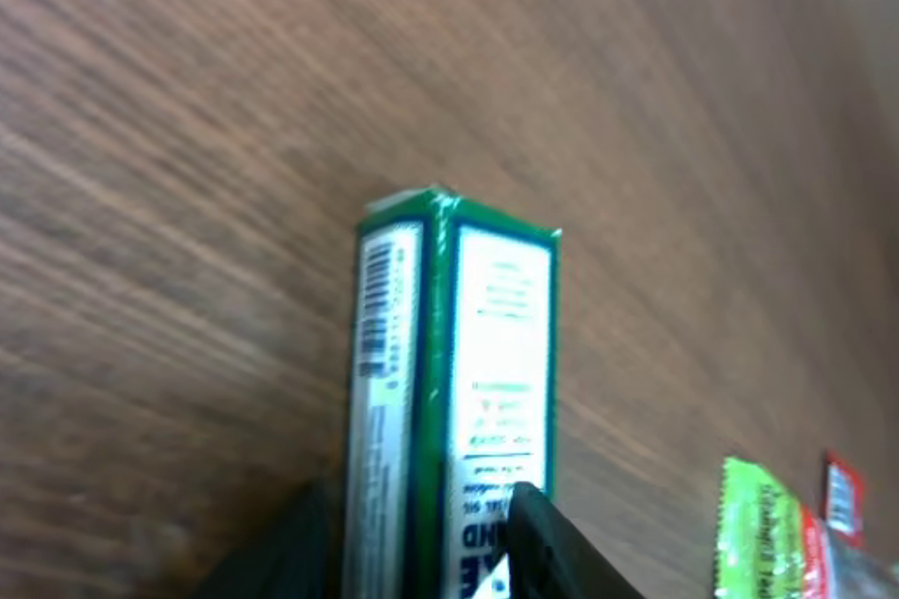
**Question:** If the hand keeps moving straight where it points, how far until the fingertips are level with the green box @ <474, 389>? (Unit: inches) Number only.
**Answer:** 0.3

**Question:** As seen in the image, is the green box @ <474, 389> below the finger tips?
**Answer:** no

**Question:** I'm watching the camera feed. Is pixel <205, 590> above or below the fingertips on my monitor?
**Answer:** below

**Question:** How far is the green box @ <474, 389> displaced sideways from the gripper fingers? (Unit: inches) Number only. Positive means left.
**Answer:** -0.4

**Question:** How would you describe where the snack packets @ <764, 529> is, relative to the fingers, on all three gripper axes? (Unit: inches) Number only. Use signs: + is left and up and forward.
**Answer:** (-5.1, -3.7, 3.3)

